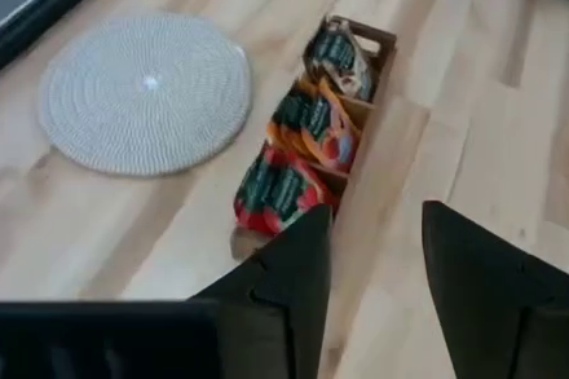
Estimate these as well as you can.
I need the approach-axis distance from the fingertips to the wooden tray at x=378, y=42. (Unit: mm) About 335 mm.
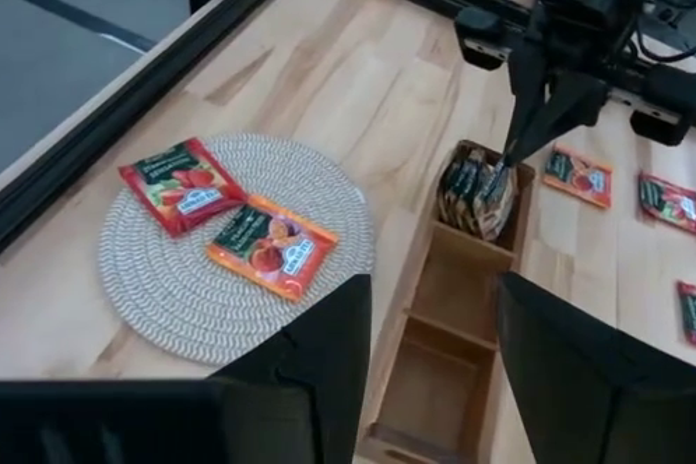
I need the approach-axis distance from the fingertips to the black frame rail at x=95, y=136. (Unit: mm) About 253 mm.
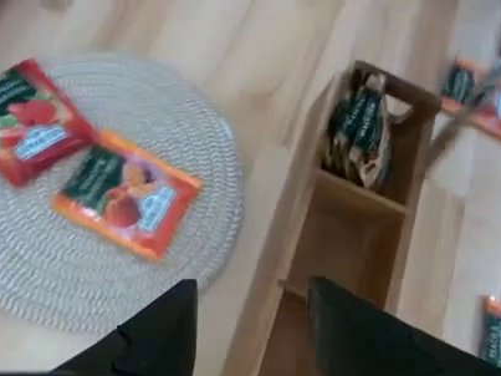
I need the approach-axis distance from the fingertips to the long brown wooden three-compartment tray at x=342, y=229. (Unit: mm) About 179 mm.
